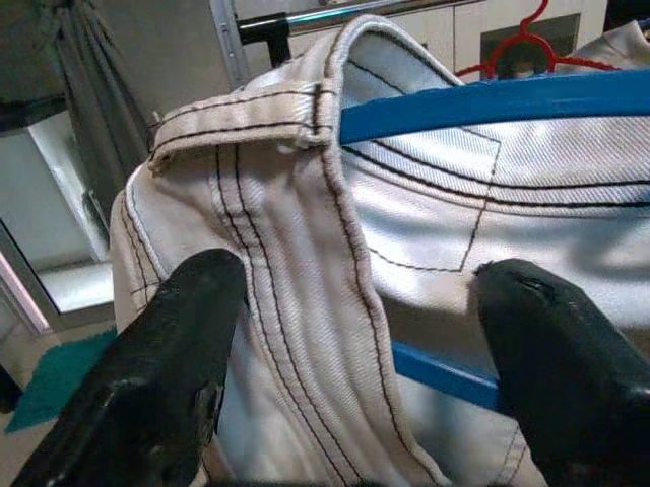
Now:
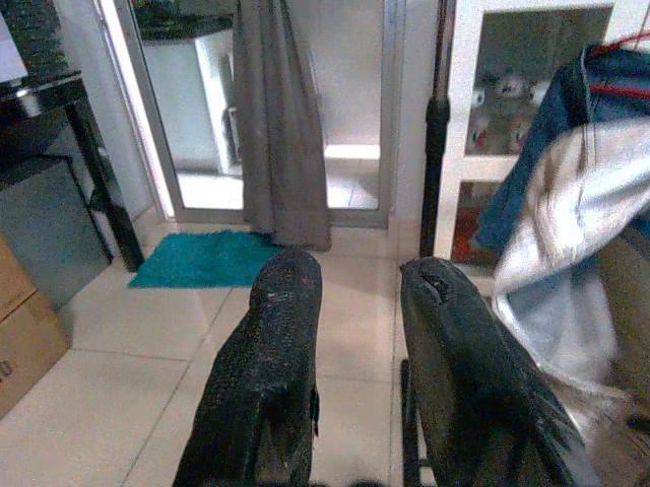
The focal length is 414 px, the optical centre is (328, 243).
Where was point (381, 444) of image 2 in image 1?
out of view
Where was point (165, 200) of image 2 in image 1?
[33, 313]
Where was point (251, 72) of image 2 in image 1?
[102, 154]
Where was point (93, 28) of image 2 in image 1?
out of view
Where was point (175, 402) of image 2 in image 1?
out of view
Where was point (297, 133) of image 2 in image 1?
hidden
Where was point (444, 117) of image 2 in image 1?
hidden
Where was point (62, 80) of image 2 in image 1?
out of view
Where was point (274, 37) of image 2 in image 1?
[120, 112]
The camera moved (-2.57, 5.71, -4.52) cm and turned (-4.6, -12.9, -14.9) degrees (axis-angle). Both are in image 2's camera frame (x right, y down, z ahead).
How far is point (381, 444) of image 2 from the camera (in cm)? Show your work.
Match in image 1: out of view, so can't triangulate
Depth ~ 87.3 cm
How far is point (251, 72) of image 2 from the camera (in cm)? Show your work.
Match in image 1: (102, 154)
Lens distortion: small
Corrected for the turn = (102, 154) rotated by (4.6, 12.9, 14.9) degrees = (238, 87)
Shift in y = 87 - 72 = 15 px
Pixels from centre = 87 - 243 = -156 px
Depth = (focal length * move down - pixels from centre * move ahead) / shift = (414 * 5.71 - (-156) * (-4.52)) / 15 = (2363.94 - 705.12) / 15 = 1658.82 / 15 = 110.6 cm
